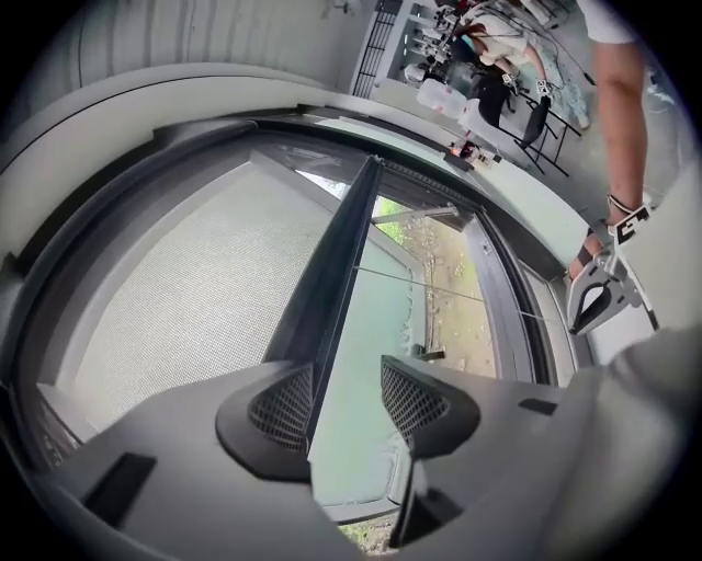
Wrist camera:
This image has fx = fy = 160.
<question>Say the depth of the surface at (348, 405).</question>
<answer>304 mm</answer>
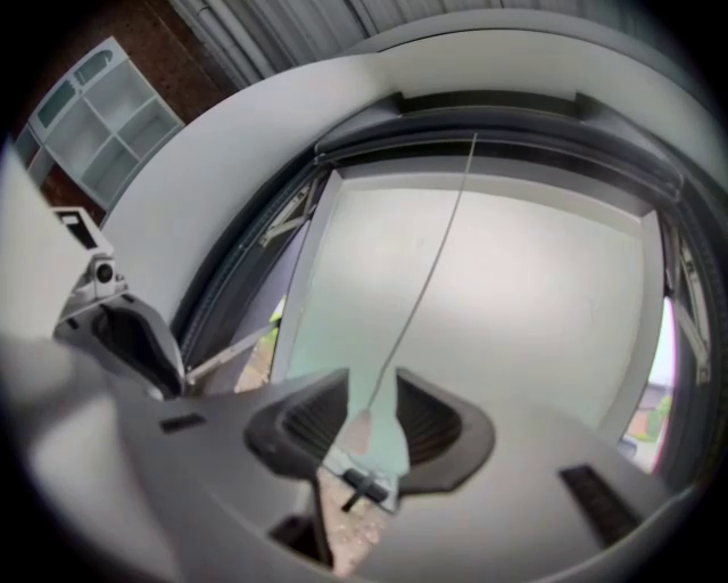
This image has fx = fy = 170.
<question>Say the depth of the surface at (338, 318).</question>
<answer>415 mm</answer>
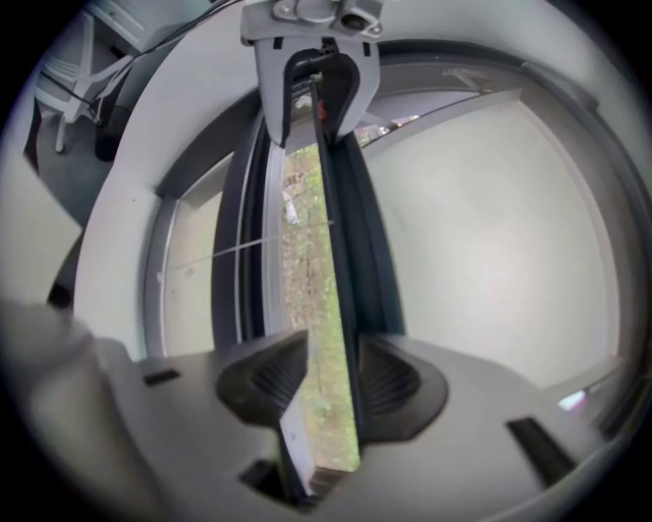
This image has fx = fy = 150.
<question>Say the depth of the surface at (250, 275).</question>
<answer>167 mm</answer>
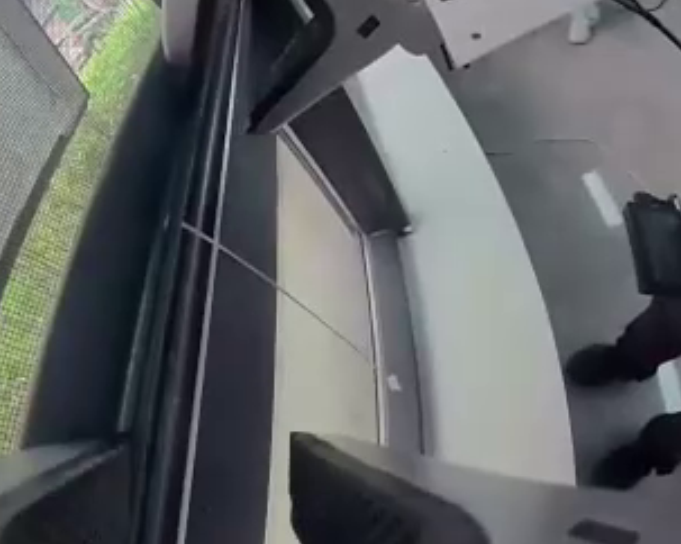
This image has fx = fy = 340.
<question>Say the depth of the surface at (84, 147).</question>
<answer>387 mm</answer>
